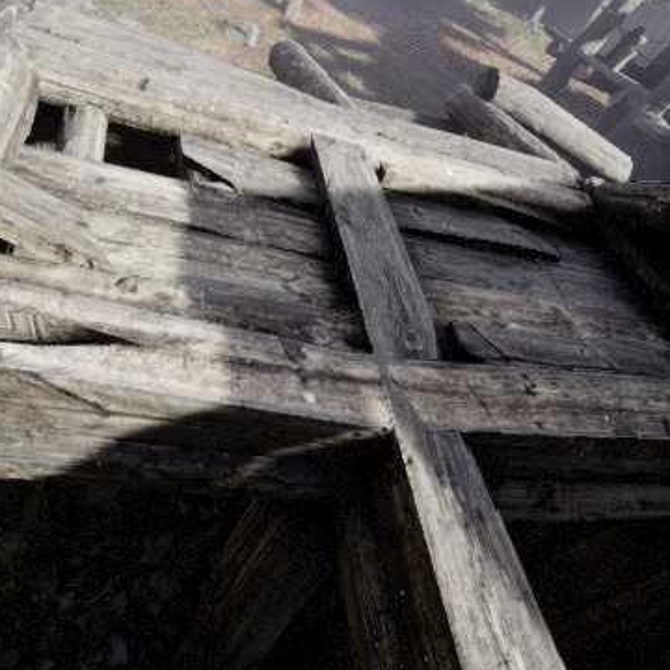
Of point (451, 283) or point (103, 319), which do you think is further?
point (451, 283)

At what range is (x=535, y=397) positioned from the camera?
9.44 ft

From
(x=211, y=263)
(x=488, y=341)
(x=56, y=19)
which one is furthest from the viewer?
(x=56, y=19)

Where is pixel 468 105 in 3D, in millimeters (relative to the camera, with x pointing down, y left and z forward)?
(-2610, -1497, 6536)

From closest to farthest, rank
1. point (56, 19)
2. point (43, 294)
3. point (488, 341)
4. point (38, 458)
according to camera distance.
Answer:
point (43, 294) < point (38, 458) < point (488, 341) < point (56, 19)

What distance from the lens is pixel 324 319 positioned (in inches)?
111

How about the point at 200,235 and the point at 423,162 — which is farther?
the point at 423,162

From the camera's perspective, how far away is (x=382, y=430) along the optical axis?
2.42 meters

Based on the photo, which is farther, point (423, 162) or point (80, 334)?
point (423, 162)

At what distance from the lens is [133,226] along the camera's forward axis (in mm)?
2837

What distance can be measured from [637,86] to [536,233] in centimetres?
790

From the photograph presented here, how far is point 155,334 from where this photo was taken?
7.32 ft

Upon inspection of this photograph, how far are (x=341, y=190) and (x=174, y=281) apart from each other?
1284mm

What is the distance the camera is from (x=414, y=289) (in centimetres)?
310

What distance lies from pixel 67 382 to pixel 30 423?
329 millimetres

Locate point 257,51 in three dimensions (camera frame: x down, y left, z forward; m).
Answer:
(-6.66, 1.81, 13.27)

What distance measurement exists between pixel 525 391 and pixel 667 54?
513 inches

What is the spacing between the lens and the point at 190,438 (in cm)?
238

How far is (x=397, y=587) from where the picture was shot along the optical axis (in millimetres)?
2298

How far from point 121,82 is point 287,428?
236 cm

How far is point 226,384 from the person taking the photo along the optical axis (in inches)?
87.3

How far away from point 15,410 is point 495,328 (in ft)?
7.55

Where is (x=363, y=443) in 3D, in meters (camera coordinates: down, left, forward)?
(0.43, -0.11, 2.50)
